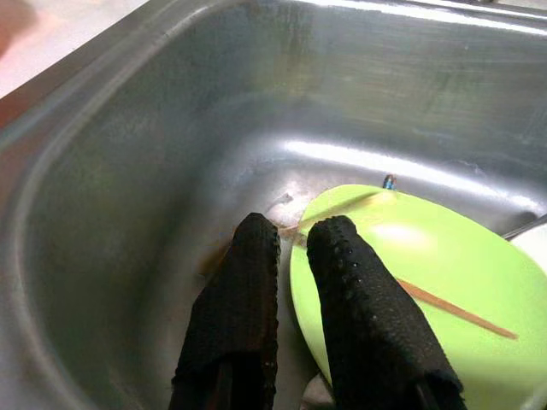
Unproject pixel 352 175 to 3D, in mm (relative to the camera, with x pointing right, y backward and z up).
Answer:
(90, -390, 28)

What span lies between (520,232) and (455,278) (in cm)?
10.2

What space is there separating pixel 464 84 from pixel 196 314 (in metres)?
0.366

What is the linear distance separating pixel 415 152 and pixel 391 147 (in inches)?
1.13

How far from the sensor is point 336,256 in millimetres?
79

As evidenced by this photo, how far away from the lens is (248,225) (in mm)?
94

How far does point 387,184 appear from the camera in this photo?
38.7 cm

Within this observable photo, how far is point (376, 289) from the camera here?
0.221 feet

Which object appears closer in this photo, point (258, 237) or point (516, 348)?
point (258, 237)

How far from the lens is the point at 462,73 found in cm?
33.1

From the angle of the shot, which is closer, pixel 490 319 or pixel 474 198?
pixel 490 319

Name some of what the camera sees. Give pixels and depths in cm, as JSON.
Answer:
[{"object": "green plate", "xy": [453, 265], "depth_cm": 29.7}]

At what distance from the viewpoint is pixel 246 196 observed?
35.5cm

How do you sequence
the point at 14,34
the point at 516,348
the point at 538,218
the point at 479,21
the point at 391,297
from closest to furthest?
1. the point at 391,297
2. the point at 14,34
3. the point at 516,348
4. the point at 479,21
5. the point at 538,218

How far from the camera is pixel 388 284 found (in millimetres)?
70

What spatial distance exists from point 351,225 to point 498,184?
379 millimetres

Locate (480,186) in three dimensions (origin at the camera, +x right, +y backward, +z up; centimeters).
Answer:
(23.9, -39.1, 1.6)

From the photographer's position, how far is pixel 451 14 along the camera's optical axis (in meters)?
0.307
